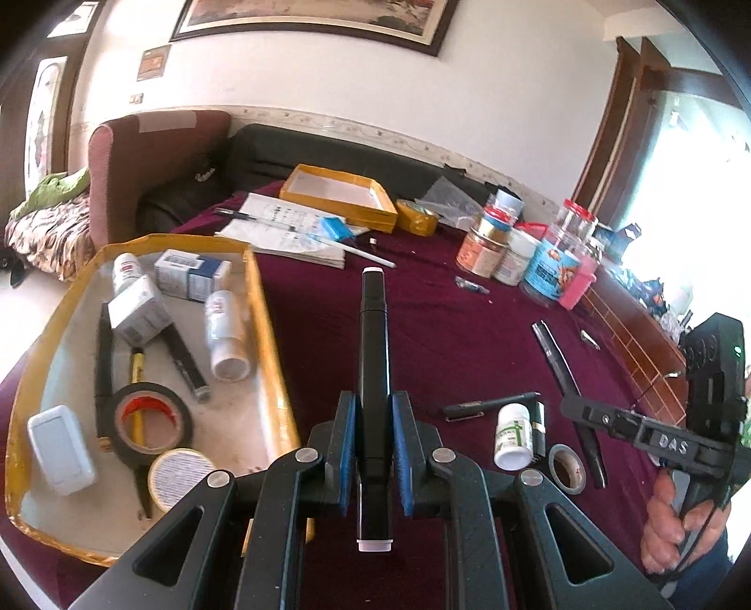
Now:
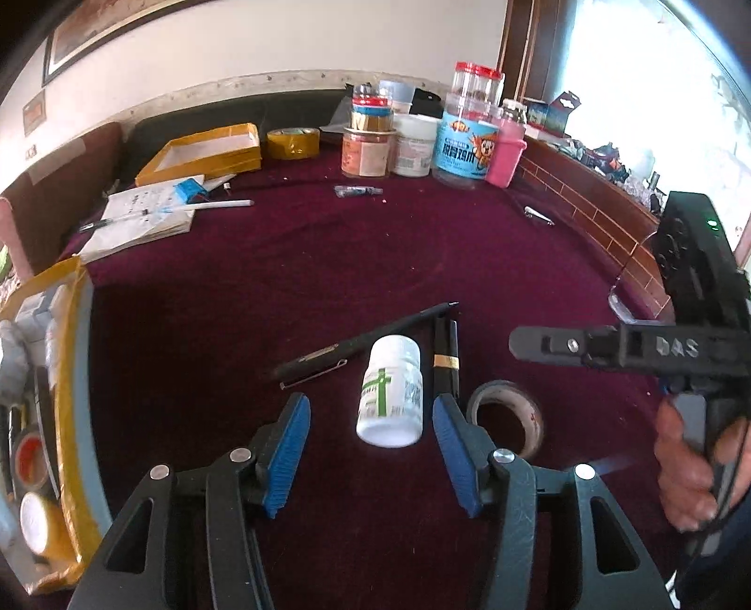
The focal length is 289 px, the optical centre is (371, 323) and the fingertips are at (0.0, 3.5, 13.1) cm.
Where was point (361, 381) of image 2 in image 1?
[495, 428]
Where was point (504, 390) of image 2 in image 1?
[565, 452]
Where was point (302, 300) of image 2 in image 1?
[447, 364]
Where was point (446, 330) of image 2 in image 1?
[537, 408]
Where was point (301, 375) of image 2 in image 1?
[458, 415]
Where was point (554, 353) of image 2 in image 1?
[591, 421]
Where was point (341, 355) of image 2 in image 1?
[481, 409]
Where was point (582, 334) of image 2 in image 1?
[613, 413]
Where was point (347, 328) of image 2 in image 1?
[477, 392]
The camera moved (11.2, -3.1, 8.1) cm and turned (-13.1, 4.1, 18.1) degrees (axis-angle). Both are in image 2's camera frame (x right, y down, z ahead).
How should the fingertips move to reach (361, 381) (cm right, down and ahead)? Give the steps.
In image 1: (495, 428)
Lens distortion: too large to triangulate
Estimated depth ≈ 17.9 cm
Right of the camera = (x − centre x) × depth / focal length = (361 − 371) × 17.9 / 289 = -0.6 cm
Down from the camera = (y − centre y) × depth / focal length = (381 − 323) × 17.9 / 289 = 3.6 cm
Offset = (right, down, depth) − fingertips = (-0.6, 3.6, 17.9) − (0.0, 3.5, 13.1) = (-0.6, 0.1, 4.8) cm
Would the fingertips close on that exact spot? no
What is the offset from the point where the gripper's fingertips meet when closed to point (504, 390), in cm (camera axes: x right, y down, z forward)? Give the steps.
In image 1: (565, 452)
Lens distortion: too large to triangulate
Estimated depth ≈ 16.4 cm
Right of the camera ≈ 8.3 cm
Down from the camera ≈ 4.2 cm
Offset = (right, down, depth) − fingertips = (8.3, 4.2, 16.4) − (0.0, 3.5, 13.1) = (8.3, 0.7, 3.3) cm
Would the fingertips close on that exact spot? no
